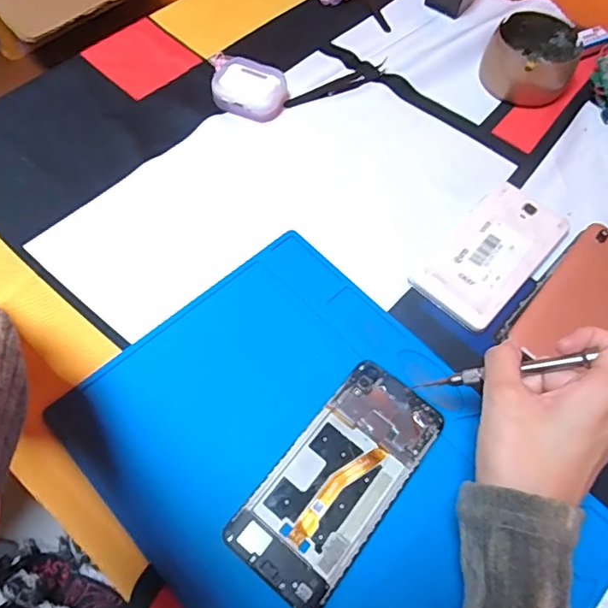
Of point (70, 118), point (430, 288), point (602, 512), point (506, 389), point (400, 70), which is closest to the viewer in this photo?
point (506, 389)

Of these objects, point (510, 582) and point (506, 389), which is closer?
point (510, 582)

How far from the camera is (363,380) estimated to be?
35.3 cm

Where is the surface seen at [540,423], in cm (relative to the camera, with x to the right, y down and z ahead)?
(11.7, 5.9, 25.0)

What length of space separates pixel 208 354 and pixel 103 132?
24.6 cm

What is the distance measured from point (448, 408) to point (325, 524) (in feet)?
0.381

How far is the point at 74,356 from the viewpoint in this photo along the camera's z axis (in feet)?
1.162

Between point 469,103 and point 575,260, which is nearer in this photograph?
point 575,260

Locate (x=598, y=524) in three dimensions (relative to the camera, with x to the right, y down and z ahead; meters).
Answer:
(0.188, 0.141, 0.323)

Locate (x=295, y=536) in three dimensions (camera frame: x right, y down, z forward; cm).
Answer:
(-0.5, 14.1, 30.8)

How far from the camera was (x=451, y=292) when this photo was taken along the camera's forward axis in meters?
0.392

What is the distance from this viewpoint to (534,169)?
0.470m

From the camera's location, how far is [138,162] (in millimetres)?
440

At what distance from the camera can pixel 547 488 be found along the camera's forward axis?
240 millimetres

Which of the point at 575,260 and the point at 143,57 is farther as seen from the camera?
the point at 143,57

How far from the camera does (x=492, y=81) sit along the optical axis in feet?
1.669

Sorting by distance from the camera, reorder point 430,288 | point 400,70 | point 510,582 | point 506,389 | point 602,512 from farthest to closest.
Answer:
point 400,70 > point 430,288 > point 602,512 > point 506,389 > point 510,582

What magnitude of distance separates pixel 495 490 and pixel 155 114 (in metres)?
0.430

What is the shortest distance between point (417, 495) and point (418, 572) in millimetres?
43

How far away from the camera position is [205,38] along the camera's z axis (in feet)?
1.899

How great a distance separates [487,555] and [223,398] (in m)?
0.197

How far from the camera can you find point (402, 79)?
517 millimetres

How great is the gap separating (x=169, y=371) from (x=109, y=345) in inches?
1.81
